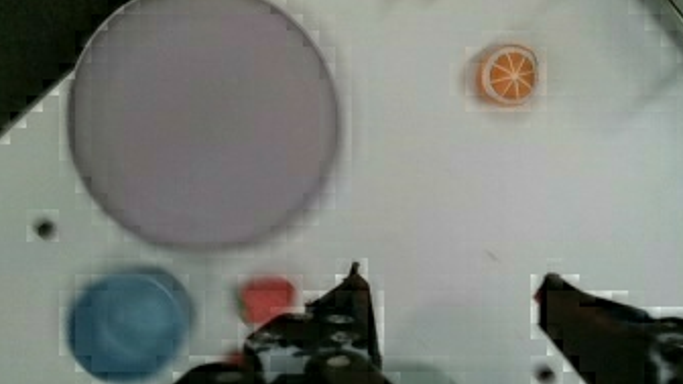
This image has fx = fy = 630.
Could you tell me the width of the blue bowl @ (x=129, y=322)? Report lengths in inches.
~4.3 inches

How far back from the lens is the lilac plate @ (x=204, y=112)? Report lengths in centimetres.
~57.7 centimetres

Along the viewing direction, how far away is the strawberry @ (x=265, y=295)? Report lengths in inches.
~22.9 inches

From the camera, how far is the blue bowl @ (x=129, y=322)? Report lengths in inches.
~22.7 inches

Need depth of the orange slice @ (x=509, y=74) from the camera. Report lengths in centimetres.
~59.4 centimetres

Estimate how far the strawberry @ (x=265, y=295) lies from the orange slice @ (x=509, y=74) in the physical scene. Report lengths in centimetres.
~30.9 centimetres

